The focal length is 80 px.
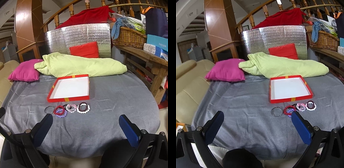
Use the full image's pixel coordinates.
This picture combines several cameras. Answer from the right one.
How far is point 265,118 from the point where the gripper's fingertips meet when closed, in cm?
27.2

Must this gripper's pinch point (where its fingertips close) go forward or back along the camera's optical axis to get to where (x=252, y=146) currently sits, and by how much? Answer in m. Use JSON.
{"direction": "forward", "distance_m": 0.135}

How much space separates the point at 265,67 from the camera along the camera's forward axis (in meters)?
0.662

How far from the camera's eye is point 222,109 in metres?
0.475

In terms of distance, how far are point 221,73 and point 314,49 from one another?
1230 millimetres

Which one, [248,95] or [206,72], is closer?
[248,95]

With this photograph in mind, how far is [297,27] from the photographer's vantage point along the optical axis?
2.802 feet

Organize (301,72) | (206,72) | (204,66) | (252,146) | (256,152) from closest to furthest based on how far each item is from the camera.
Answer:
(256,152), (252,146), (301,72), (206,72), (204,66)

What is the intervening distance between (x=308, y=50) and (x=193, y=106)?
163.3 centimetres

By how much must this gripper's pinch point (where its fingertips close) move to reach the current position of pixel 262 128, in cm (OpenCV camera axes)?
(1.8, 16.2, 19.8)

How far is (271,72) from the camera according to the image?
673 mm

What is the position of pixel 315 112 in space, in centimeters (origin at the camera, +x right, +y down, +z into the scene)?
(28.8, 14.3, 31.7)

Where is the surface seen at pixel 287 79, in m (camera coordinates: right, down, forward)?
(0.231, -0.040, 0.636)

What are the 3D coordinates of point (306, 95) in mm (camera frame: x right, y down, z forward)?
(292, 65, 435)

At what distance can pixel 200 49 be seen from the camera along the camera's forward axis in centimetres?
320.4

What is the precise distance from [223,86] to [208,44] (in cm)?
493.2

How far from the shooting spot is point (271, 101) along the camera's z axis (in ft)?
1.464

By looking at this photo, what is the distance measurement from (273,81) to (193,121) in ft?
2.332

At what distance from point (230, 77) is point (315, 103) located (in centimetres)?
70.6

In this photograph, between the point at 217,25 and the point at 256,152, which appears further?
the point at 217,25

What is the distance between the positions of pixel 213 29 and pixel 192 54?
3509 mm

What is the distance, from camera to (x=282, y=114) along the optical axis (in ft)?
1.210

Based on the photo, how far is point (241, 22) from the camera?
97.0cm

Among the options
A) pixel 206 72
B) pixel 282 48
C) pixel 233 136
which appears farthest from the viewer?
pixel 282 48

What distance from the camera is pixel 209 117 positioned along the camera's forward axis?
42.4 centimetres

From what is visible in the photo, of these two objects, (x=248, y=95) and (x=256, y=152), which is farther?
(x=248, y=95)

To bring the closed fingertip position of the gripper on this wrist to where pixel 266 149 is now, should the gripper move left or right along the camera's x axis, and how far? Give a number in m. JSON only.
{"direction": "right", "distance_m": 0.037}
